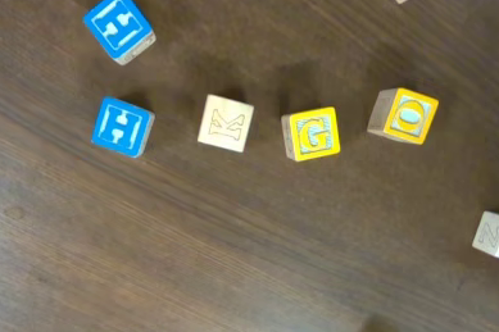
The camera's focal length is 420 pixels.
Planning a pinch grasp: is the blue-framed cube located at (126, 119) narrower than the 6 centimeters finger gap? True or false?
true
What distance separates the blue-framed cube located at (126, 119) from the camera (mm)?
260 millimeters
